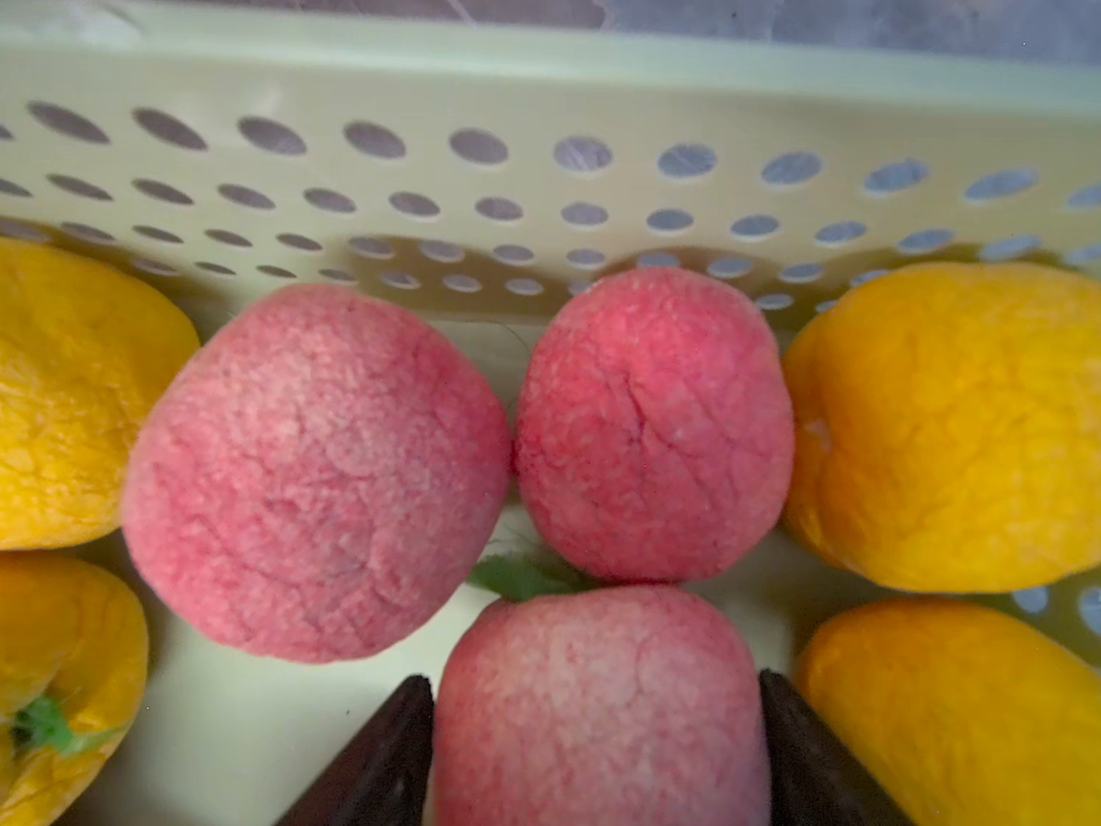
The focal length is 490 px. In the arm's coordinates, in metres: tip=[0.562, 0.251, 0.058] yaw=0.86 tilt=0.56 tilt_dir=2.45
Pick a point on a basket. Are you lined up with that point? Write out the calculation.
Basket: at (457, 170)
Going straight down, the gripper lands at: (597, 703)
Error right in the picture ≈ -0.024 m
Error up in the picture ≈ 0.086 m
Picture right, in the arm's axes = (cos(yaw), sin(yaw)) = (cos(0.86), sin(0.86)) = (0.652, 0.758)
Picture up, in the arm's axes = (-sin(yaw), cos(yaw)) = (-0.758, 0.652)
Move = error right · picture right + error up · picture up = -0.024 · (0.652, 0.758) + 0.086 · (-0.758, 0.652) = (-0.081, 0.038) m
Goal = tip + move = (0.562, 0.251) + (-0.081, 0.038) = (0.481, 0.289) m
Distance to move = √((-0.081)² + 0.038²) = 0.089 m
Lined up (within 0.02 m)? 0.089 ≥ 0.02, so no
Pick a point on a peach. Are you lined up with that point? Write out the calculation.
Peach: at (602, 756)
Going straight down, the gripper lands at: (597, 703)
Error right in the picture ≈ 0.000 m
Error up in the picture ≈ 0.006 m, after correcting for the viewing angle (in raw pixels, the point is below the landing spot)
Picture right, in the arm's axes = (cos(yaw), sin(yaw)) = (cos(0.86), sin(0.86)) = (0.652, 0.758)
Picture up, in the arm's axes = (-sin(yaw), cos(yaw)) = (-0.758, 0.652)
Move = error right · picture right + error up · picture up = 0.000 · (0.652, 0.758) + 0.006 · (-0.758, 0.652) = (-0.005, 0.004) m
Goal = tip + move = (0.562, 0.251) + (-0.005, 0.004) = (0.557, 0.255) m
Distance to move = √((-0.005)² + 0.004²) = 0.006 m
Lined up (within 0.02 m)? 0.006 < 0.02, so yes
